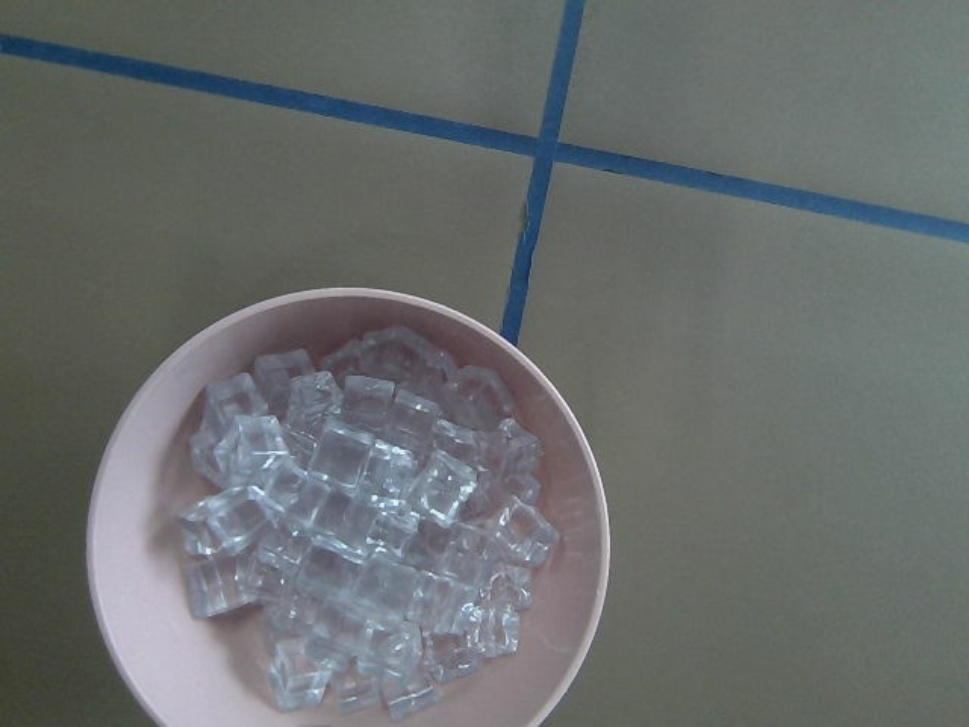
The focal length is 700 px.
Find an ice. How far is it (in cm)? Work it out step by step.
Pixel: (297, 677)
Edges: (270, 674), (330, 674)
Size in pixels = 330 - 270 = 60 px
True size: about 2.8 cm
Depth = focal length * true size / size in pixels = 700 * 2.8 / 60 = 32.7 cm
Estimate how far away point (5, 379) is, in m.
0.364
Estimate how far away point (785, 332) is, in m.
0.370
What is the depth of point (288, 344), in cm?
31.3
